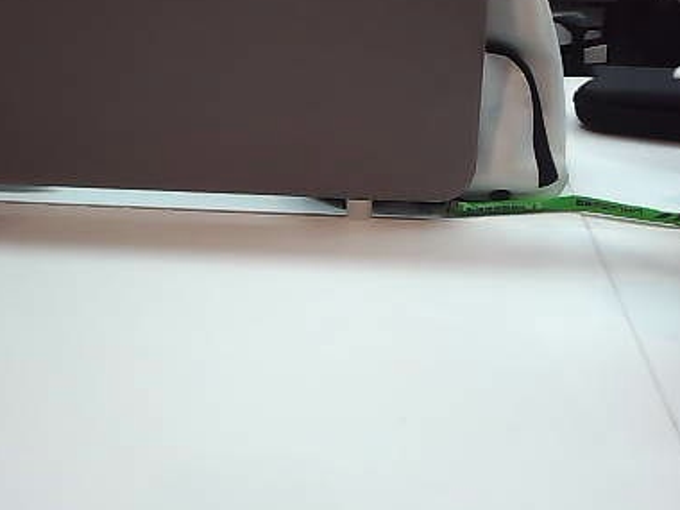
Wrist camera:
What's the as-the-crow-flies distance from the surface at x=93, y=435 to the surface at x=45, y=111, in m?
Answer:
0.385
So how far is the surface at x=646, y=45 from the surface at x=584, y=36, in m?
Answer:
0.457
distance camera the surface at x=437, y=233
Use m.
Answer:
0.703
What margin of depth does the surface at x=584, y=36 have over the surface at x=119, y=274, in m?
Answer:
2.870
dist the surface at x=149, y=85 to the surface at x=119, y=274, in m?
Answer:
0.177
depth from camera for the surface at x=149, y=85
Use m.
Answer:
0.694
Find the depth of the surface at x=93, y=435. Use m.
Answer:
0.433
